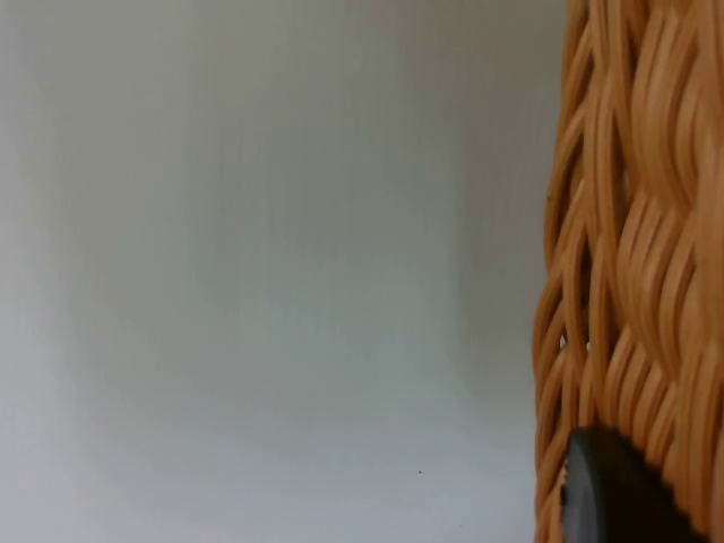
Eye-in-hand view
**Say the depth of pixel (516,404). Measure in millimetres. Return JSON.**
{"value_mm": 287}

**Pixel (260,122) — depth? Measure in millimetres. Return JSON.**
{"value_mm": 217}

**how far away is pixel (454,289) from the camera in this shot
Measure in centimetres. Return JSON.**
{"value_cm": 26}

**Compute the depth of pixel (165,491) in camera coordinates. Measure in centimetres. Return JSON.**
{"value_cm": 23}

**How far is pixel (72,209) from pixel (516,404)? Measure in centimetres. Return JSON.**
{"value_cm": 18}

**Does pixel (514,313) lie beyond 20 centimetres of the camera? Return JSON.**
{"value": true}

